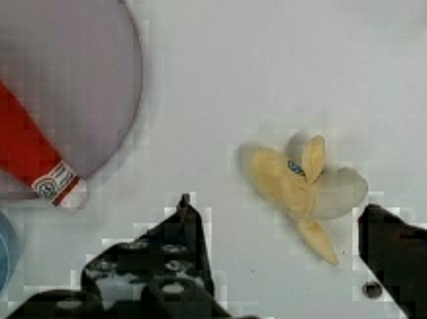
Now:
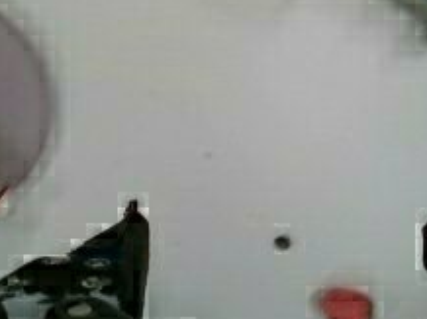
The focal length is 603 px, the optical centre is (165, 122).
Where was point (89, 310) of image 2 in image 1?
on the gripper
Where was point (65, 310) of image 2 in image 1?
on the gripper
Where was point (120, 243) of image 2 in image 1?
on the gripper
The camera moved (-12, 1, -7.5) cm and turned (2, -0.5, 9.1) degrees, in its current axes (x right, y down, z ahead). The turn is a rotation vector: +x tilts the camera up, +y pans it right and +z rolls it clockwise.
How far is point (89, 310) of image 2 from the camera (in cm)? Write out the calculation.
Match in image 1: it moves with the camera, so can't triangulate
Estimated depth: about 10.2 cm
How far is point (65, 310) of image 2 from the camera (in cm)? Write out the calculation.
Match in image 1: it moves with the camera, so can't triangulate
Estimated depth: about 10.2 cm
